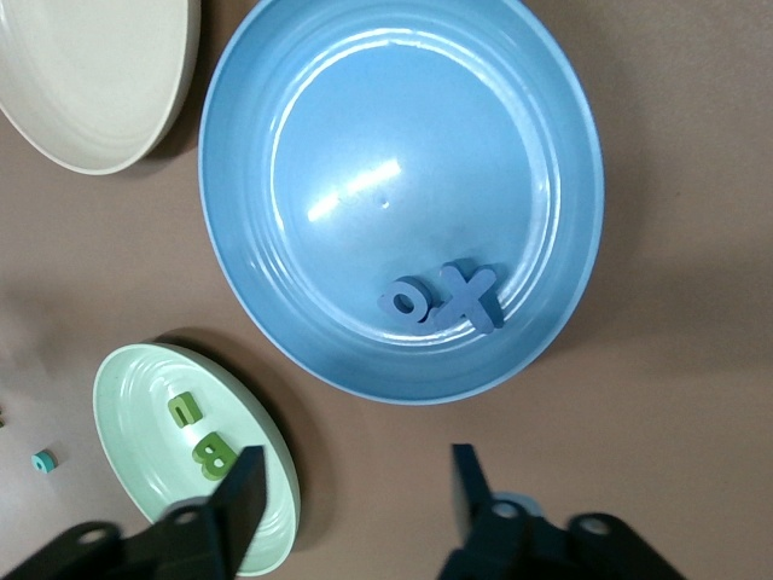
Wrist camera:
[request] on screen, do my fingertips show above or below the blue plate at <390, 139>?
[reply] below
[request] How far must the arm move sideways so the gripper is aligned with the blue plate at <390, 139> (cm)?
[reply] right by 1.2 centimeters
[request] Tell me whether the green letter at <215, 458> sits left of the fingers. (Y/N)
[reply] Y
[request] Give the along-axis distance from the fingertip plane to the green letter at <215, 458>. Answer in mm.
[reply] 176 millimeters
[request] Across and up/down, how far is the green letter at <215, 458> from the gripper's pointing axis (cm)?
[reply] left by 11.7 centimeters; down by 8.6 centimeters
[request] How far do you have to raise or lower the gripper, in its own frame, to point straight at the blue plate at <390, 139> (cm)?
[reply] up by 12.3 centimeters
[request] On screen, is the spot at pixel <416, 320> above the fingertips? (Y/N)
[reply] Y
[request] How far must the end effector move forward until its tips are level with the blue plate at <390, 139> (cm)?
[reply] 6.6 centimeters
